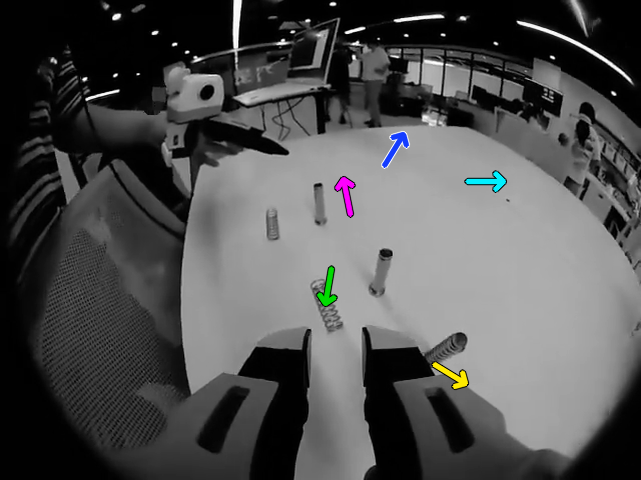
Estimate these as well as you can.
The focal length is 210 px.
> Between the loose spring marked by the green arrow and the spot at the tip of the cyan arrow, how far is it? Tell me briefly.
About 22 inches apart.
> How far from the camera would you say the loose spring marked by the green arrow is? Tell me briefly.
8 inches from the camera.
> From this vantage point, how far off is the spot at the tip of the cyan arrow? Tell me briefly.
Approximately 16 inches.
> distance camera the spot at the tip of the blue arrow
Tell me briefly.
Depth: 24 inches.
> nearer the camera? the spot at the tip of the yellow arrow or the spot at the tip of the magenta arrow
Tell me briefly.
The spot at the tip of the yellow arrow, it seems.
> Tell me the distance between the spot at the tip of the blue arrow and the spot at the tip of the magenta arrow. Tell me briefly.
16 inches
